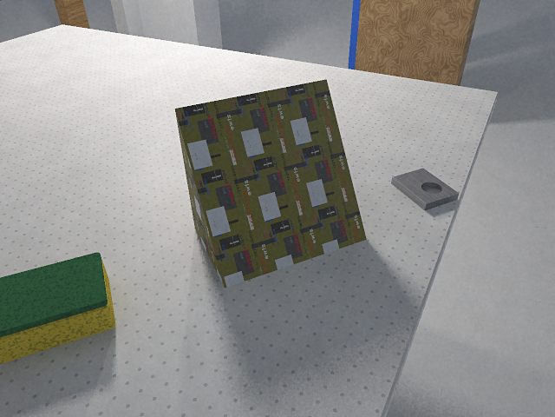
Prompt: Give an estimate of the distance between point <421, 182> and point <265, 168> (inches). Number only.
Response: 8.2

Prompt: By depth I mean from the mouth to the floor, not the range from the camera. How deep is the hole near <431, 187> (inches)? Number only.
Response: 0.2

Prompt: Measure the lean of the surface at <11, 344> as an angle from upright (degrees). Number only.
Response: 0

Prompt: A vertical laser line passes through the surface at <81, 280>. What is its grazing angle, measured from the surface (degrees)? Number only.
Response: 90

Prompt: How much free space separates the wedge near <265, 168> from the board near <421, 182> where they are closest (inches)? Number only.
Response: 3.4

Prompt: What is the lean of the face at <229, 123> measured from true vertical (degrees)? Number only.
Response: 35

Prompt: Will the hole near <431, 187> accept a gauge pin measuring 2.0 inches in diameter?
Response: no

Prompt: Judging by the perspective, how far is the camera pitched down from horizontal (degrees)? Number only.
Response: 37

